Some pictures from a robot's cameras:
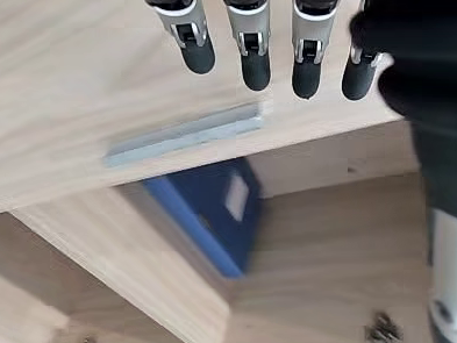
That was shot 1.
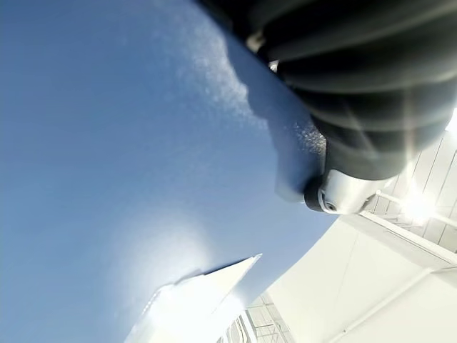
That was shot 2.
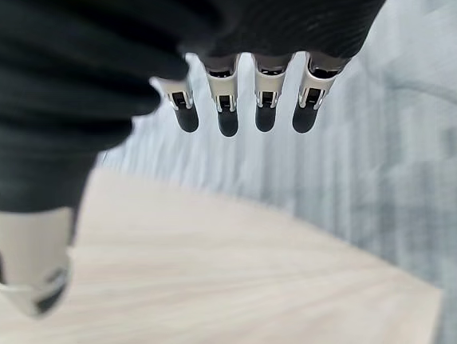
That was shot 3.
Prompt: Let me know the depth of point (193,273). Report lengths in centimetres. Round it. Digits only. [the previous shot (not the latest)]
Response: 12

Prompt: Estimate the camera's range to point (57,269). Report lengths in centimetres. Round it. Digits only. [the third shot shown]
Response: 9

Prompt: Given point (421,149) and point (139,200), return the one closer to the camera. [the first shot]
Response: point (421,149)

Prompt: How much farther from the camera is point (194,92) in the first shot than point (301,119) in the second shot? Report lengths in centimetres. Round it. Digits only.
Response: 12

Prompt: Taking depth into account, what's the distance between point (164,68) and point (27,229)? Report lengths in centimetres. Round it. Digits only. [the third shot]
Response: 6

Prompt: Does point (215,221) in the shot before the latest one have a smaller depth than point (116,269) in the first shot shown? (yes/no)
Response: yes

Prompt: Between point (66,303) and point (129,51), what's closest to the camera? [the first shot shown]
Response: point (129,51)

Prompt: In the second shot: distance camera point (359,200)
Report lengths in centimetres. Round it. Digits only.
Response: 8

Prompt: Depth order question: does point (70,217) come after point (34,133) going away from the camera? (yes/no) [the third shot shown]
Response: yes

